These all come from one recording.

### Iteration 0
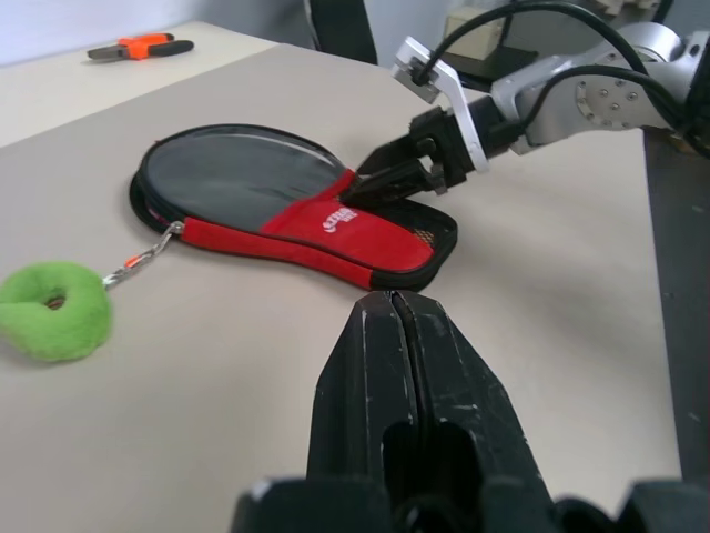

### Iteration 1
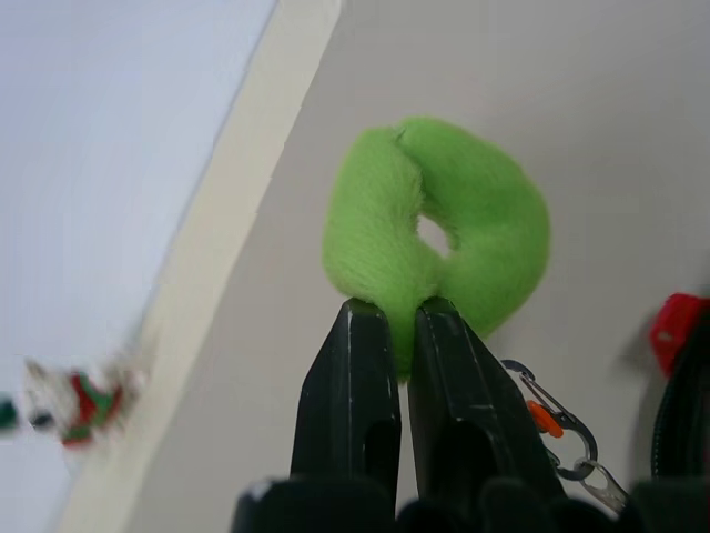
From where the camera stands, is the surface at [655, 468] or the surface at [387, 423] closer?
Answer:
The surface at [387, 423]
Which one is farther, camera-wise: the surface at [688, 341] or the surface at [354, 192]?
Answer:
The surface at [688, 341]
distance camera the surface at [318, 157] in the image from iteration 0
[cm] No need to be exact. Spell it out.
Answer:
Forty-three centimetres
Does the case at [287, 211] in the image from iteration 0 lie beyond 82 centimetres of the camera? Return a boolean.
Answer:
False
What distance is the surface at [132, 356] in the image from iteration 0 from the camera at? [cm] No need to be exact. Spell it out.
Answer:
Twenty-five centimetres
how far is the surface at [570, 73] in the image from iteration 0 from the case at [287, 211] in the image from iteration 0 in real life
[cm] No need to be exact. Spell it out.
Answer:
Twenty-two centimetres
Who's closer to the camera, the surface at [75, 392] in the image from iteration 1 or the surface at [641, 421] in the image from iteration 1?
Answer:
The surface at [641, 421] in the image from iteration 1
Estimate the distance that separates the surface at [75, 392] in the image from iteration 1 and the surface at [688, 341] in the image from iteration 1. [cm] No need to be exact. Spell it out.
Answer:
Forty-two centimetres
